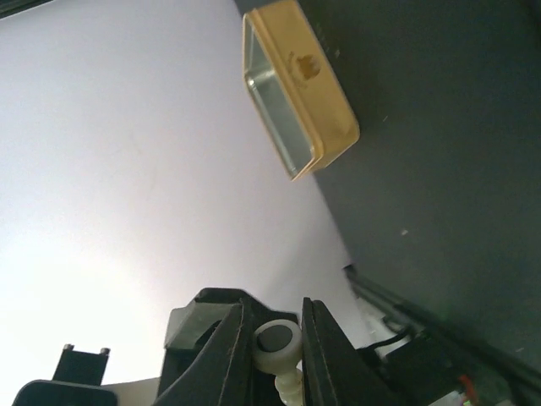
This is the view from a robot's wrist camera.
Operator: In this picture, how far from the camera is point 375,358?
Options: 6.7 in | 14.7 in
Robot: 14.7 in
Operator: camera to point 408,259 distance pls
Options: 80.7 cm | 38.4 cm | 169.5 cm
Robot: 38.4 cm
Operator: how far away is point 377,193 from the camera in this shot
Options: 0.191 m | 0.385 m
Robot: 0.385 m
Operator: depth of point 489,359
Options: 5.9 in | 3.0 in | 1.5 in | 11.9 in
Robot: 11.9 in
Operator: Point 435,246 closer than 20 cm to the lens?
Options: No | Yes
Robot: No
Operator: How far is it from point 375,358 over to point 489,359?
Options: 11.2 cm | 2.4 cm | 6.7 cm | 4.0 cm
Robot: 11.2 cm
